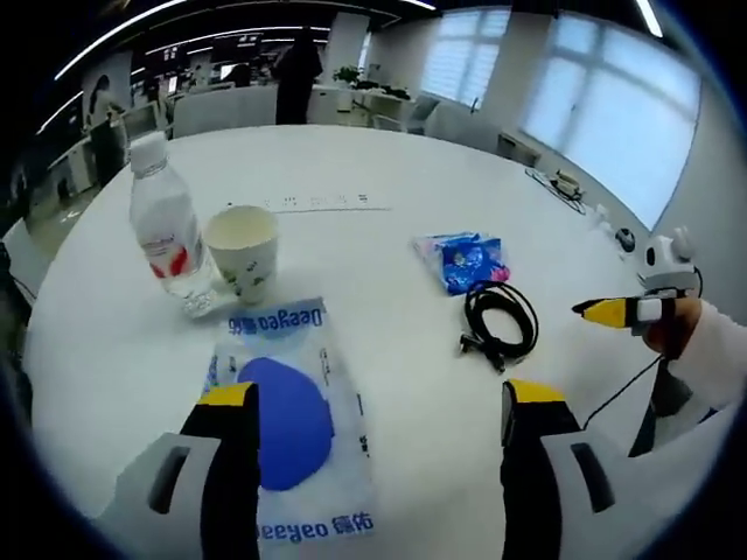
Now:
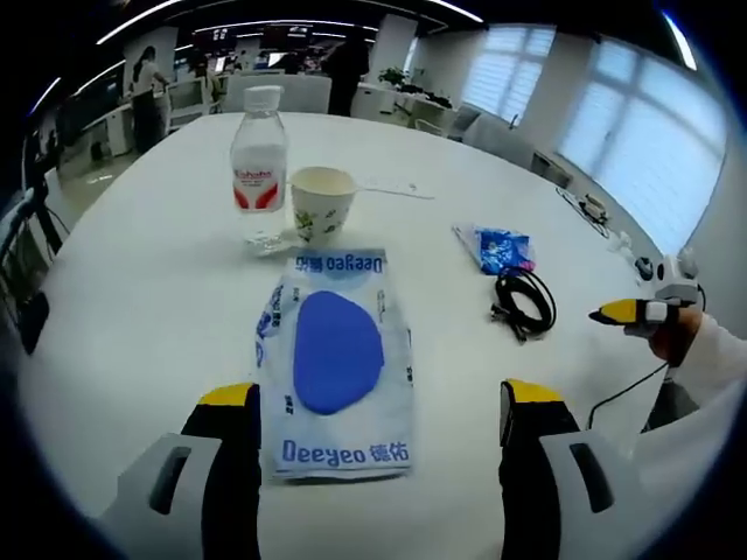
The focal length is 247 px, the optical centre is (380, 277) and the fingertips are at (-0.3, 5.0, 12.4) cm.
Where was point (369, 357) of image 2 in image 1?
[318, 428]
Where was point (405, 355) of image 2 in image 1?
[357, 423]
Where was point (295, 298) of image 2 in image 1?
[232, 368]
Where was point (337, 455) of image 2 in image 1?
[299, 530]
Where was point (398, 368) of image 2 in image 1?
[351, 438]
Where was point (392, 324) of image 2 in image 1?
[340, 388]
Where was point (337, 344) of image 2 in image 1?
[281, 419]
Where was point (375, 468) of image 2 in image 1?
[339, 539]
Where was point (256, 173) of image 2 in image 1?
[157, 241]
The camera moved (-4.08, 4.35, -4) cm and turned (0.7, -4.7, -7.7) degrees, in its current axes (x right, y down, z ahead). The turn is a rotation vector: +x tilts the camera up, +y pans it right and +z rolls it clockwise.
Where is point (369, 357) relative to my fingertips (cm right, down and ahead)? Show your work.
Match in image 1: (318, 428)
Lens distortion: too large to triangulate
Depth ≈ 19.7 cm
Right of the camera ≈ -0.9 cm
Down from the camera ≈ 6.6 cm
Offset = (right, down, depth) − fingertips = (-0.9, 6.6, 19.7) − (-0.3, 5.0, 12.4) = (-0.6, 1.6, 7.3) cm
Between the fingers? no
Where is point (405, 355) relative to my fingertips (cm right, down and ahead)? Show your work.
Match in image 1: (357, 423)
Lens distortion: too large to triangulate
Depth ≈ 20.4 cm
Right of the camera ≈ 2.1 cm
Down from the camera ≈ 6.7 cm
Offset = (right, down, depth) − fingertips = (2.1, 6.7, 20.4) − (-0.3, 5.0, 12.4) = (2.4, 1.7, 8.0) cm
Between the fingers? no
